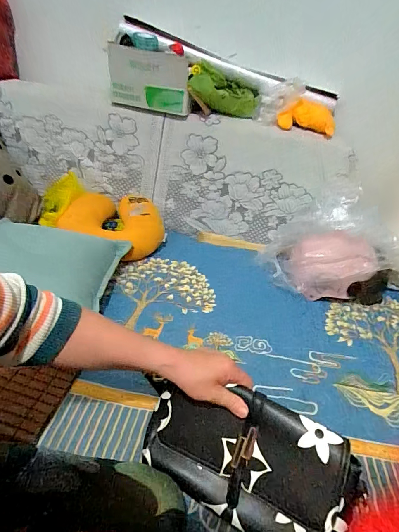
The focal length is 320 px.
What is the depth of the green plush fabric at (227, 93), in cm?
97.6
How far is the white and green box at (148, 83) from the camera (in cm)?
92.8
